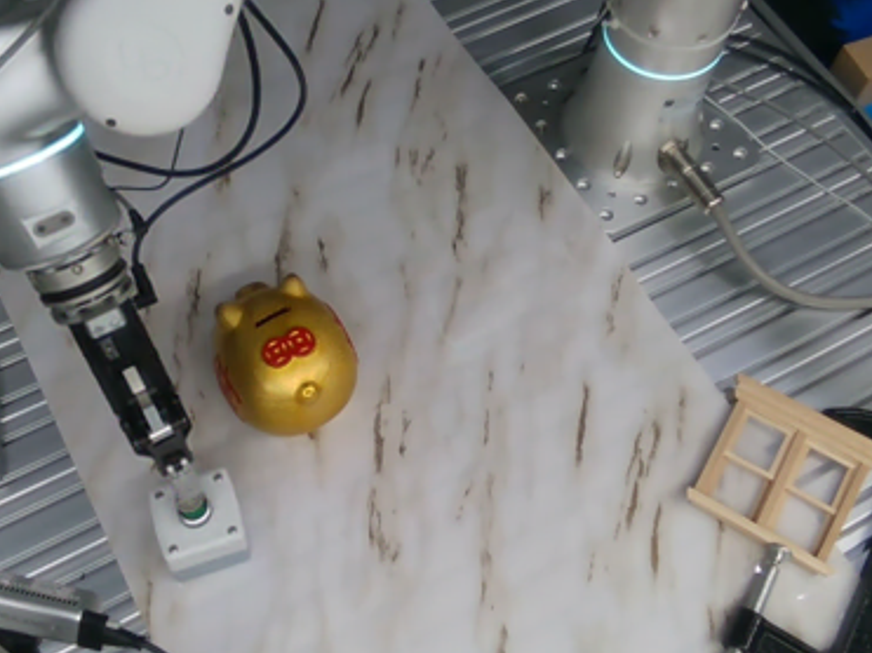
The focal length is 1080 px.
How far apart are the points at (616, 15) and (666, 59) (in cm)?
6.5
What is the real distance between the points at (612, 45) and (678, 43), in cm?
7.7
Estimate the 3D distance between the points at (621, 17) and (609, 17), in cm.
2.8
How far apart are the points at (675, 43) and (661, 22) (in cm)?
2.9
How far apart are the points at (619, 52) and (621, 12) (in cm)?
4.5
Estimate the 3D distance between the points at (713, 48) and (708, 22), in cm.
4.9
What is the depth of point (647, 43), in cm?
104.5
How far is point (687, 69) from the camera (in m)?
1.068
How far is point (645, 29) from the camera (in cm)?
103.4
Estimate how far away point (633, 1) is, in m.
1.024
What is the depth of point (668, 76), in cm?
107.3
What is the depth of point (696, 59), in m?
1.057
